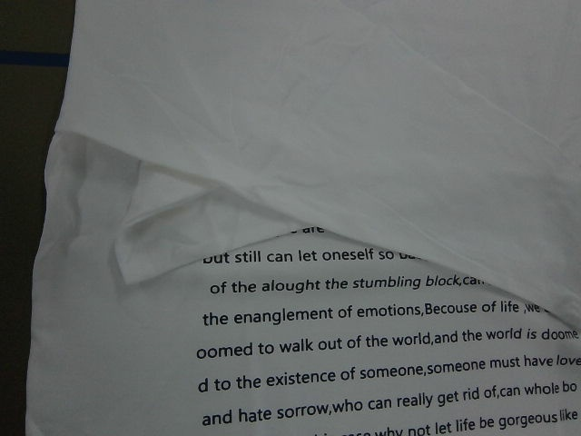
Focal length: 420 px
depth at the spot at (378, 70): 352 millimeters
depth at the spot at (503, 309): 342 millimeters
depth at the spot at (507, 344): 342 millimeters
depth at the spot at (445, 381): 325 millimeters
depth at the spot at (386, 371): 318 millimeters
